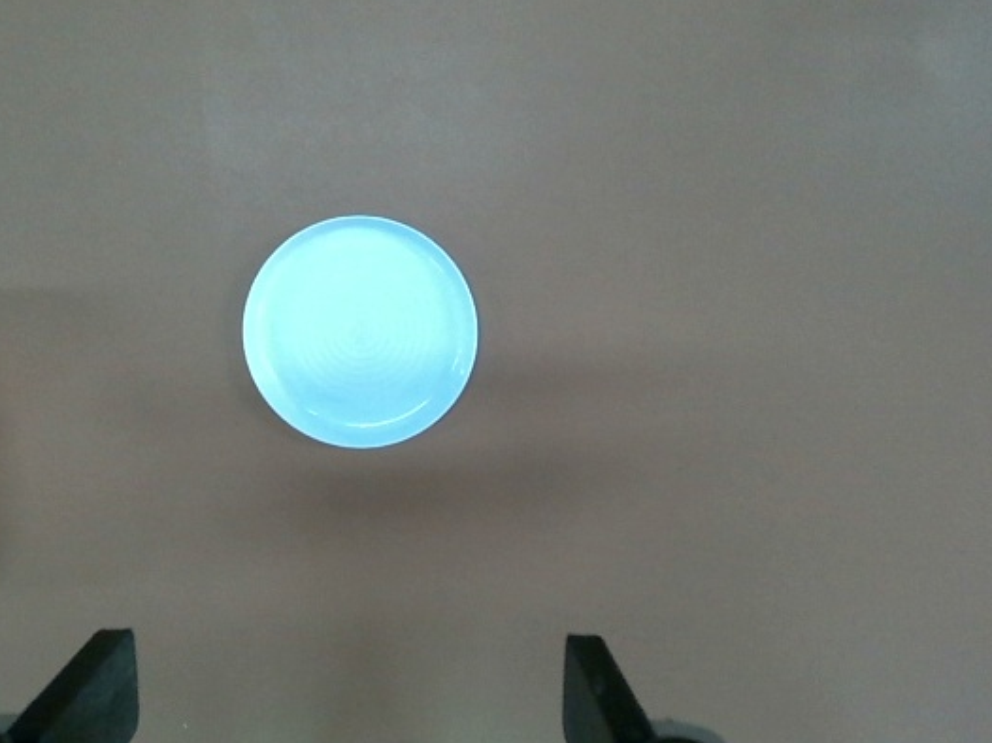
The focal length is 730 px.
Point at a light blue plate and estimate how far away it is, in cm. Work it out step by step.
Position in the image: (357, 317)
Opposite edges: (244, 332), (476, 332)
Apparent size = 476 - 244 = 232 px
Actual size ≈ 18.3 cm
Distance = focal length × actual size / apparent size = 730 × 18.3 / 232 = 57.6 cm
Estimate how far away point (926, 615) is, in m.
0.664
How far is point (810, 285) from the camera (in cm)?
59.5
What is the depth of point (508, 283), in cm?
58.7
